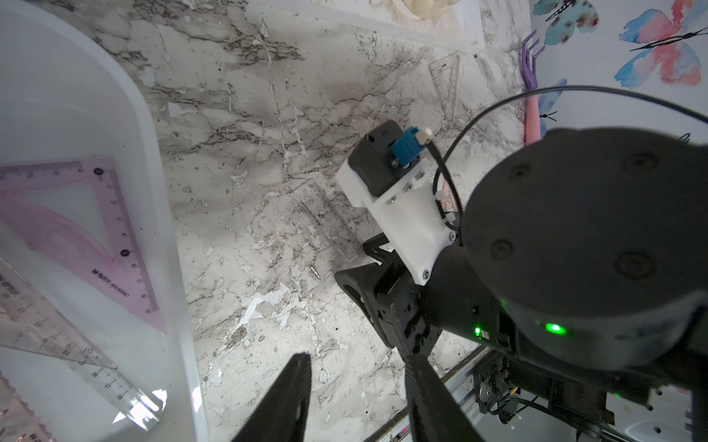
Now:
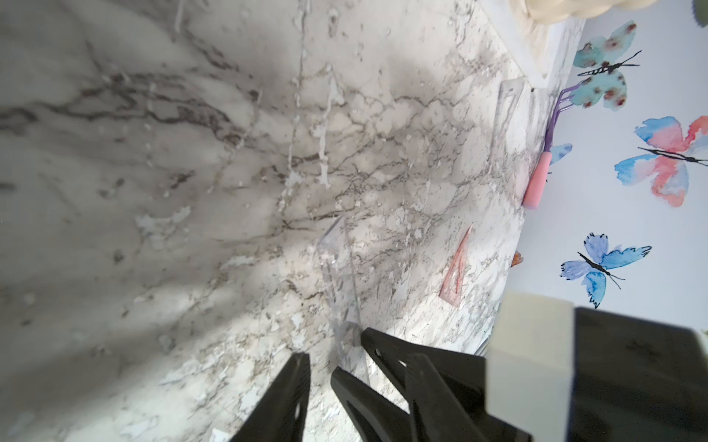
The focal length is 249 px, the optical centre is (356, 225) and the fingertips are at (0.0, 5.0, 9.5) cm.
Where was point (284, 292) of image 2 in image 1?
[299, 212]
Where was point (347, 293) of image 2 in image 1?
[340, 217]
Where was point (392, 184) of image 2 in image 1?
[352, 149]
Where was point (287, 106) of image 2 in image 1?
[275, 123]
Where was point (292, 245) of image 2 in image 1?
[297, 186]
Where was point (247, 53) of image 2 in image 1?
[254, 109]
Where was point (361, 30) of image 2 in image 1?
[302, 80]
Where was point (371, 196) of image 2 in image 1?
[338, 157]
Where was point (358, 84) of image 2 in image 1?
[309, 103]
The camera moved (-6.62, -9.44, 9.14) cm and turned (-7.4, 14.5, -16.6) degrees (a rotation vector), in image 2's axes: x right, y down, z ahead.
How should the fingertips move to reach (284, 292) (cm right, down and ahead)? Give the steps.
Same point in image 1: (299, 212)
Lens distortion: small
With the camera's turn undone = (299, 212) rotated by (7.4, -14.5, 16.6) degrees = (238, 149)
Shift in y = 149 - 292 = -143 px
Pixels from centre = 149 - 225 = -76 px
Depth = (focal length * move down - pixels from centre * move ahead) / shift = (249 * (-9.44) - (-76) * 9.14) / (-143) = (-2350.56 - (-694.64)) / (-143) = -1655.92 / (-143) = 11.6 cm
Right of the camera ~ -3.4 cm
Down from the camera ~ 2.9 cm
From the fingertips = (right, down, depth) - fingertips = (-3.4, 2.9, 11.6) - (0.0, 5.0, 9.5) = (-3.4, -2.1, 2.1) cm
Would the fingertips close on that exact spot? no
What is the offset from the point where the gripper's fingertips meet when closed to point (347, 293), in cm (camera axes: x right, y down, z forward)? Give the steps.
Same point in image 1: (340, 217)
Lens distortion: small
With the camera's turn undone = (340, 217) rotated by (7.4, -14.5, 16.6) degrees = (282, 170)
Shift in y = 170 - 293 = -123 px
Pixels from centre = 170 - 225 = -55 px
Depth = (focal length * move down - pixels from centre * move ahead) / shift = (249 * (-9.44) - (-55) * 9.14) / (-123) = (-2350.56 - (-502.7)) / (-123) = -1847.86 / (-123) = 15.0 cm
Right of the camera ~ -0.6 cm
Down from the camera ~ 3.9 cm
From the fingertips = (right, down, depth) - fingertips = (-0.6, 3.9, 15.0) - (0.0, 5.0, 9.5) = (-0.6, -1.1, 5.5) cm
Would the fingertips close on that exact spot? no
